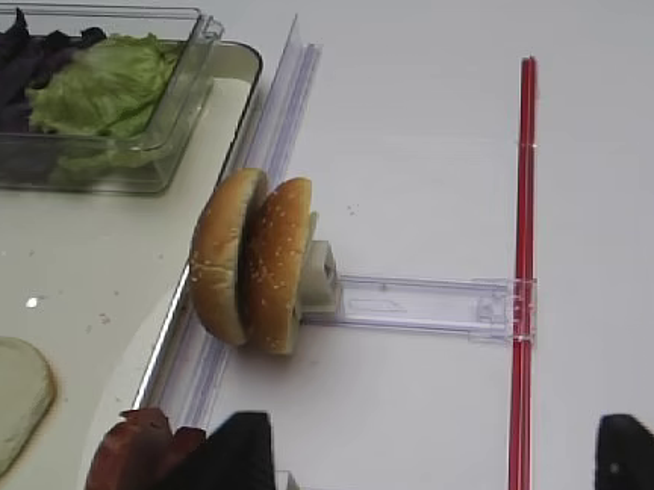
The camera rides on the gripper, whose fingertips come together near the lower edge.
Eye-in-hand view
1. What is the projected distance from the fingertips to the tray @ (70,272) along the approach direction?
around 0.299 m
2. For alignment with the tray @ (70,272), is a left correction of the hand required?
yes
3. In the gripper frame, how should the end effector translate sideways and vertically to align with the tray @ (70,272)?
left 0.208 m and down 0.087 m
